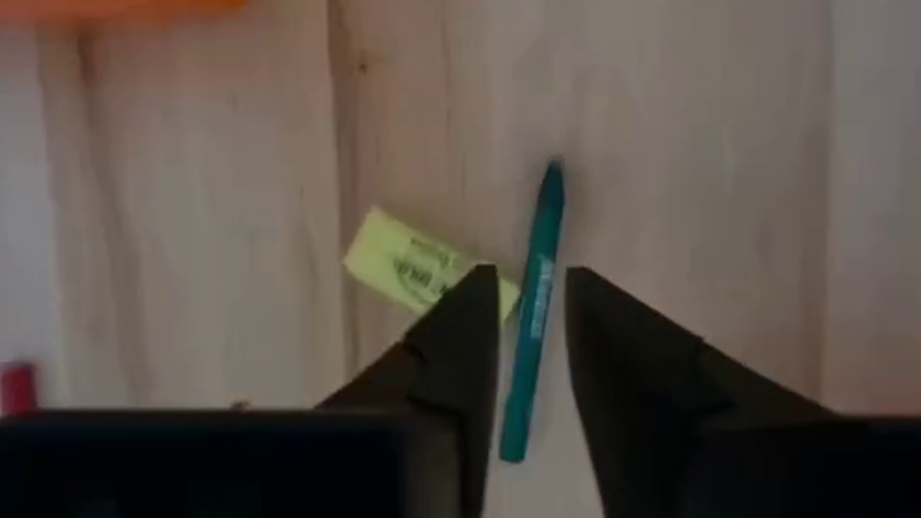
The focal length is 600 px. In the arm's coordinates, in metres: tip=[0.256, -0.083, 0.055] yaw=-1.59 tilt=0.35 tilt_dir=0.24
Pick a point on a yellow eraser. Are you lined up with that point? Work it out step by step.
Yellow eraser: pixel (411, 266)
Where the gripper would land: (543, 261)
Error right in the picture ~ -0.038 m
Error up in the picture ~ -0.002 m
Picture right, in the arm's axes = (cos(yaw), sin(yaw)) = (cos(-1.59), sin(-1.59)) = (-0.019, -1.000)
Picture up, in the arm's axes = (-sin(yaw), cos(yaw)) = (1.000, -0.019)
Move = error right * picture right + error up * picture up = -0.038 * (-0.019, -1.000) + (-0.002) * (1.000, -0.019) = (-0.001, 0.038) m
Target = tip + move = (0.256, -0.083) + (-0.001, 0.038) = (0.255, -0.045) m
Length of the move = sqrt((-0.001)**2 + 0.038**2) = 0.038 m
Lined up (within 0.02 m)? 0.038 >= 0.02, so no
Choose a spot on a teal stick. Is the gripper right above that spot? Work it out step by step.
Teal stick: pixel (550, 199)
Where the gripper would land: (543, 261)
Error right in the picture ~ 0.002 m
Error up in the picture ~ 0.017 m
Picture right, in the arm's axes = (cos(yaw), sin(yaw)) = (cos(-1.59), sin(-1.59)) = (-0.019, -1.000)
Picture up, in the arm's axes = (-sin(yaw), cos(yaw)) = (1.000, -0.019)
Move = error right * picture right + error up * picture up = 0.002 * (-0.019, -1.000) + 0.017 * (1.000, -0.019) = (0.017, -0.002) m
Target = tip + move = (0.256, -0.083) + (0.017, -0.002) = (0.273, -0.085) m
Length of the move = sqrt(0.017**2 + (-0.002)**2) = 0.017 m
Lined up (within 0.02 m)? 0.017 < 0.02, so yes
